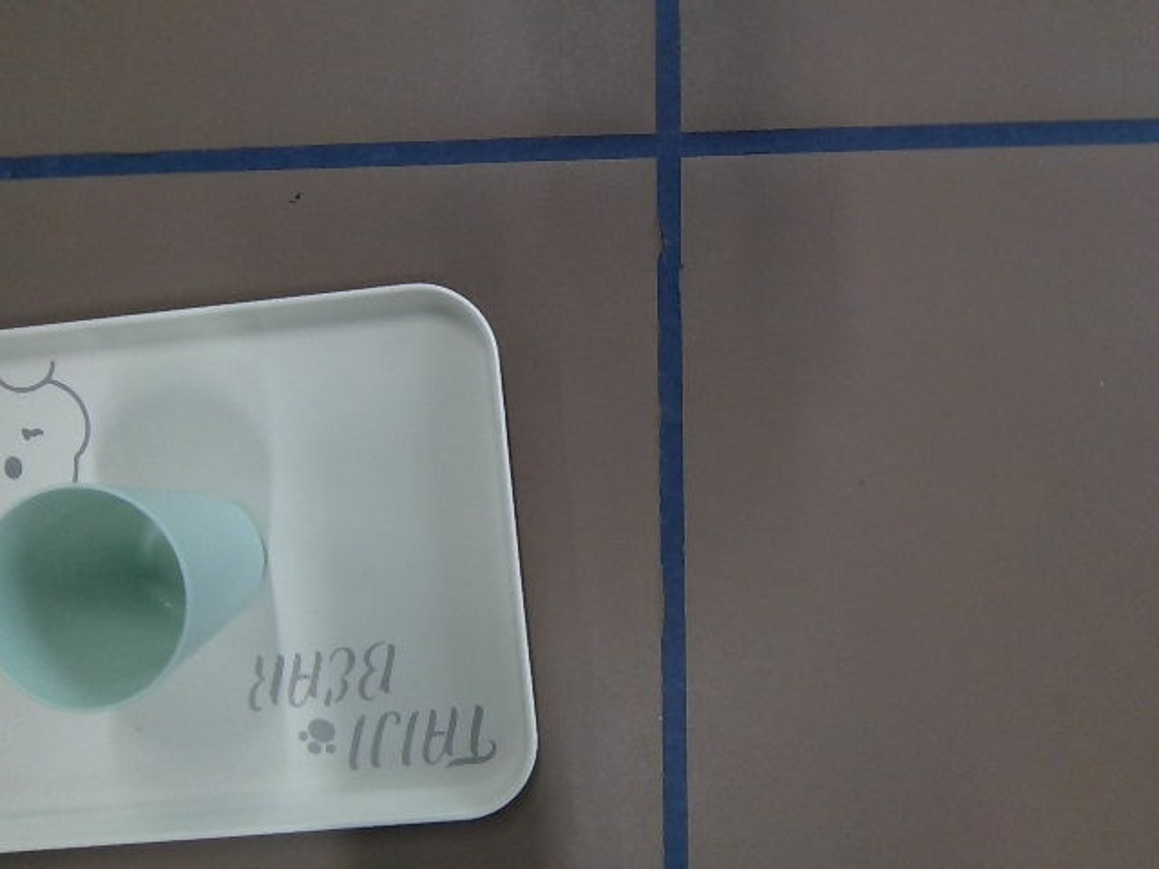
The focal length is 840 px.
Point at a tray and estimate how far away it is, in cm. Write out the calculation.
Pixel: (399, 471)
Edges: (232, 306), (271, 832)
Size in pixels = √((271 − 232)² + (832 − 306)²) = 527 px
Actual size ≈ 22.4 cm
Distance from the camera = focal length × actual size / size in pixels = 840 × 22.4 / 527 = 35.7 cm
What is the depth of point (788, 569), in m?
0.350
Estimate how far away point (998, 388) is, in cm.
34.5
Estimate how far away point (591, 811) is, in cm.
35.4
